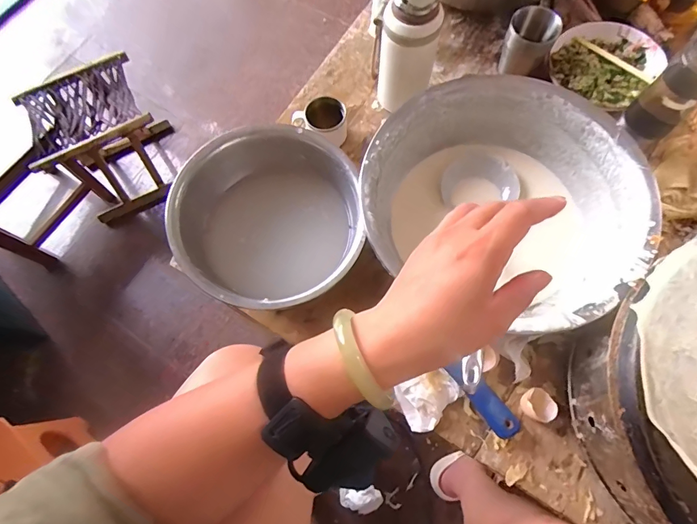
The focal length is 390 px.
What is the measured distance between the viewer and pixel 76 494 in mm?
225

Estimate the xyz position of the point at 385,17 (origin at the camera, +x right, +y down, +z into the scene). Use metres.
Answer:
(0.049, -0.331, 0.539)

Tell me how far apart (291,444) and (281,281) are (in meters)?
0.339

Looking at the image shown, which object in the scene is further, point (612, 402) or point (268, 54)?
point (268, 54)

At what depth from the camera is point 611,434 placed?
41.3 cm

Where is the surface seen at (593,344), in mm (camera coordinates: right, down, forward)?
(294, 99, 471)

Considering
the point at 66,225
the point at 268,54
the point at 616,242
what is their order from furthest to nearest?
the point at 268,54 → the point at 66,225 → the point at 616,242

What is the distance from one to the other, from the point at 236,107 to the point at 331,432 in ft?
4.830

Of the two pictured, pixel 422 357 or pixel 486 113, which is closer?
pixel 422 357

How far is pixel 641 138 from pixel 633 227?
7.08 inches

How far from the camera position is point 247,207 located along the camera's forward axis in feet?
1.890

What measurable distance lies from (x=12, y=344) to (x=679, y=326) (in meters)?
1.547

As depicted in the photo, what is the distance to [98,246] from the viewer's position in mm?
1348

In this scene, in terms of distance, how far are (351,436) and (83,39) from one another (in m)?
1.970

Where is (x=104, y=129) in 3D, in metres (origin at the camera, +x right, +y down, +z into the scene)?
(-0.646, -0.350, 1.016)

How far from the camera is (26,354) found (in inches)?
44.63

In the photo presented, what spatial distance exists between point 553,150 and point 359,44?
0.404m

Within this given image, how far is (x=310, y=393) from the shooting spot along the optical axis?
0.776ft

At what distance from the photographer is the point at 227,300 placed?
18.34 inches

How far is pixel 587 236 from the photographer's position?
1.853 ft

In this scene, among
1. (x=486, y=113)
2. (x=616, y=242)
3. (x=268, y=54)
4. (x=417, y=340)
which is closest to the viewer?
(x=417, y=340)

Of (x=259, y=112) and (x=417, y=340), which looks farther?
(x=259, y=112)

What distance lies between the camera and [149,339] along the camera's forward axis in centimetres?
114.0
